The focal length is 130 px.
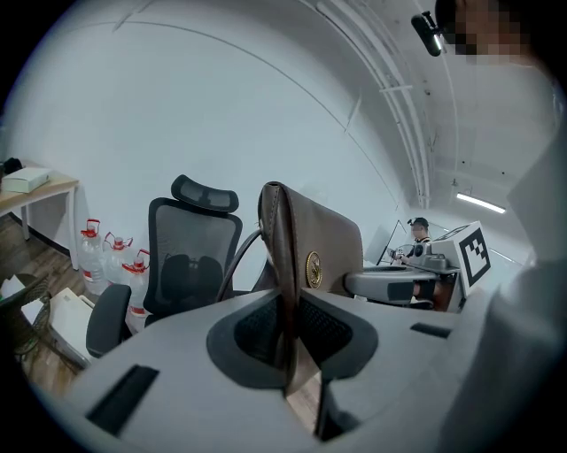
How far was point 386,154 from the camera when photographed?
176.5 centimetres

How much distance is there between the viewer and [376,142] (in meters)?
1.560

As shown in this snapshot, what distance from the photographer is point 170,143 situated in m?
0.636

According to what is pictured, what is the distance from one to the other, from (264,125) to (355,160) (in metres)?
1.193

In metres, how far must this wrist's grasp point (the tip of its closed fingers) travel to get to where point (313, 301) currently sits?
0.026

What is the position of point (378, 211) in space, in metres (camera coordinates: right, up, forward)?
(1.732, 0.252, 2.168)

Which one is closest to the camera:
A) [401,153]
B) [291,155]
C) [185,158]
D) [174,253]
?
[174,253]

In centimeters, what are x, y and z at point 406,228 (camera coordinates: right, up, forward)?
(379.8, -12.8, 334.1)

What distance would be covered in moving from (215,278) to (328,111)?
170.4 cm

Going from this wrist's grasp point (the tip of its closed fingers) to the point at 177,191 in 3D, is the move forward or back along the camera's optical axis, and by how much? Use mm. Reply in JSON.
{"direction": "forward", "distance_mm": 406}

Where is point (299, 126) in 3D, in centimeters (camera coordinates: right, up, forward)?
(12.3, 86.3, 100.9)

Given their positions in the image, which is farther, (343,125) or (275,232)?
(343,125)

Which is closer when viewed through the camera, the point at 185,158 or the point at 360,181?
the point at 185,158

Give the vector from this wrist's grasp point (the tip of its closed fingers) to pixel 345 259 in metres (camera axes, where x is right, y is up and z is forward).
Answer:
(0.067, 0.010, 0.046)

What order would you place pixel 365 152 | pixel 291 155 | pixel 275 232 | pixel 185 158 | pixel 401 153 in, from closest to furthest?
pixel 275 232 → pixel 185 158 → pixel 291 155 → pixel 365 152 → pixel 401 153

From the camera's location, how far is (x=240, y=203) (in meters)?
1.011

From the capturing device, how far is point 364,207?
187.2cm

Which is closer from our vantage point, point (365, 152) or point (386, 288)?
point (386, 288)

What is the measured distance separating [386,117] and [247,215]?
2.563m

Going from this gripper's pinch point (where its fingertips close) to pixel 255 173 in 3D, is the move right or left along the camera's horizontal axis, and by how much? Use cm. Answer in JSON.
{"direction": "left", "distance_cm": 23.6}

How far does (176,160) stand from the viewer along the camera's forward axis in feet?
2.280

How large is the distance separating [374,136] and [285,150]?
4.884 ft

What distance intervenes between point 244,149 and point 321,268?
3.355ft

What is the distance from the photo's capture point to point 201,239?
65.0 cm

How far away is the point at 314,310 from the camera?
0.272 feet

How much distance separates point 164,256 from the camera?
0.495 metres

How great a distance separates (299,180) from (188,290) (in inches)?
45.66
